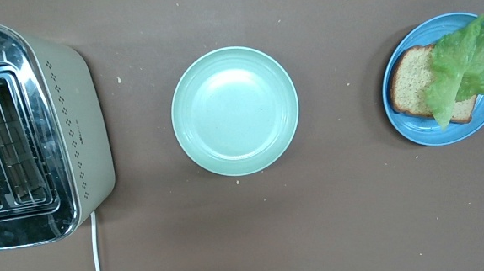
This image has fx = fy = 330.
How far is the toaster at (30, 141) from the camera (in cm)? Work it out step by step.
Physical size ≈ 24.1 cm
Opposite edges: (30, 36), (30, 246)
Size in pixels = 246 − 36 = 210 px
Distance from the camera = focal length × physical size / size in pixels = 330 × 24.1 / 210 = 37.9 cm
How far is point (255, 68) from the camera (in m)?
0.503
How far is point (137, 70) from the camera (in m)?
0.511
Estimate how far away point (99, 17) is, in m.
0.488
